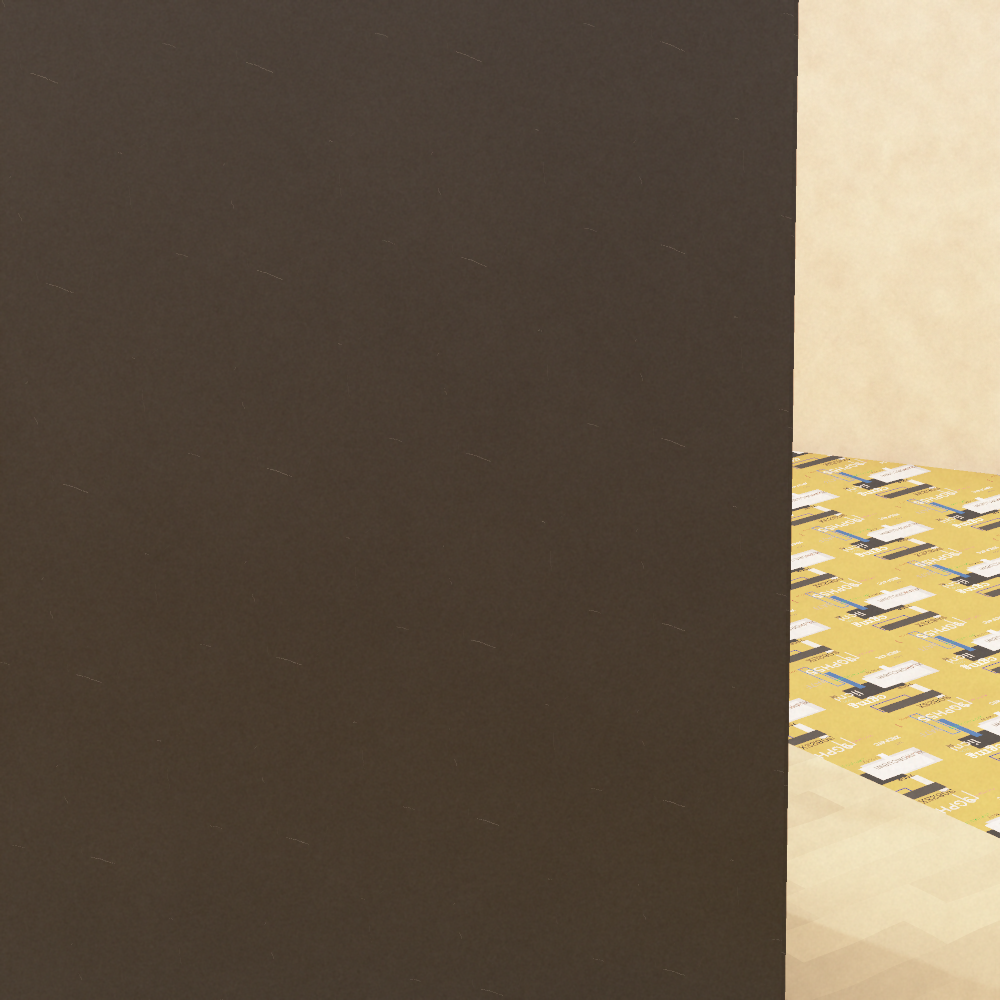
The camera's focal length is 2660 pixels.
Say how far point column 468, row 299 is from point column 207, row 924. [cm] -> 27.7 cm
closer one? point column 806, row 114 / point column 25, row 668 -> Point column 25, row 668
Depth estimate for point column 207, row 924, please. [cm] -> 107.8 cm
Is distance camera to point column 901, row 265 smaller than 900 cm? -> Yes
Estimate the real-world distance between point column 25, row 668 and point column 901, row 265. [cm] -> 313.1 cm
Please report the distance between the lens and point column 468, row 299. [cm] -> 101.8 cm
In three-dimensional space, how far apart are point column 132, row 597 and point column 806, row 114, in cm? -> 311.9 cm
